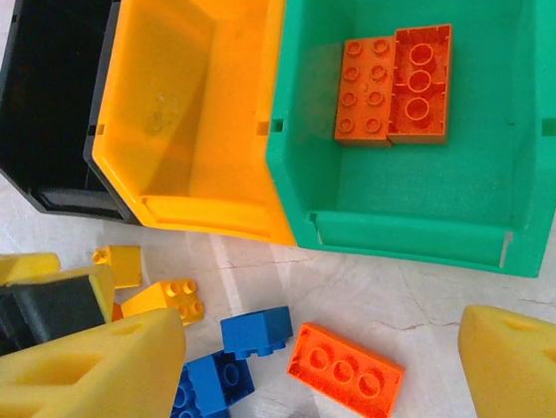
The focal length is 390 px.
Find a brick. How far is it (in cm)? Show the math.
Location: (345, 370)
Opposite edges: (294, 348), (396, 397)
Apparent size = √((396 − 294)² + (397 − 348)²) = 113 px
Real size ≈ 6.4 cm
Depth = focal length × real size / apparent size = 390 × 6.4 / 113 = 22.1 cm
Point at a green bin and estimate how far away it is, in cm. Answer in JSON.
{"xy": [409, 233], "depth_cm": 18.9}
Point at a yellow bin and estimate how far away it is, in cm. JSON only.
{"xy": [179, 89], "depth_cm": 28.3}
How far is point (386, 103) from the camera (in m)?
0.225
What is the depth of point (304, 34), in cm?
19.3
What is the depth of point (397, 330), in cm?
22.5
